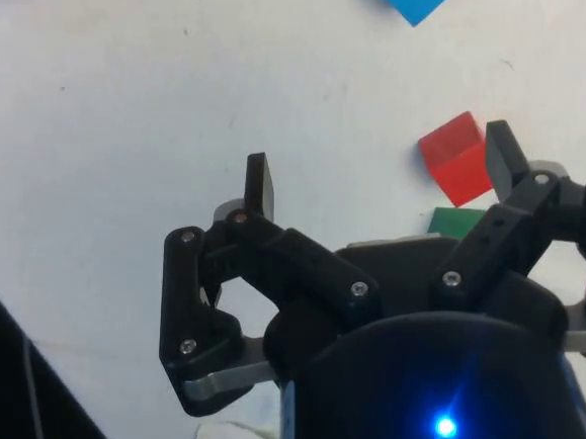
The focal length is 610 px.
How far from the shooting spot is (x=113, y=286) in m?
0.647

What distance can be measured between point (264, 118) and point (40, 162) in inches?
7.97

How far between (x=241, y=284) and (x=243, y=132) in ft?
0.612

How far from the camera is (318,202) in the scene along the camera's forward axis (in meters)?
0.583

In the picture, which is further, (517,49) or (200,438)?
(200,438)

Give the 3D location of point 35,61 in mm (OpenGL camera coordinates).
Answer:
(-201, 124, -488)

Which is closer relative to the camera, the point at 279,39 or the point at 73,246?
the point at 279,39

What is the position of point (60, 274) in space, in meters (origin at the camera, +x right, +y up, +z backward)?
(-0.239, -0.057, -0.633)

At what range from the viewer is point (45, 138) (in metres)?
0.532

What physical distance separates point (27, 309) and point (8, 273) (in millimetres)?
54

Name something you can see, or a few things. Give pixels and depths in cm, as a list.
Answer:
- green block (458, 222): 57.6 cm
- red block (458, 158): 49.5 cm

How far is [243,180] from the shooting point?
1.853 ft

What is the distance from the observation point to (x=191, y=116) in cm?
52.2

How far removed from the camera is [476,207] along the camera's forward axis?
0.592 metres

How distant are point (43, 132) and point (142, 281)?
0.620 feet

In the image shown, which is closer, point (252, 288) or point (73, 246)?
point (73, 246)

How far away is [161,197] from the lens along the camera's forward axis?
575 mm

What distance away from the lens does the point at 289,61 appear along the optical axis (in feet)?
1.617
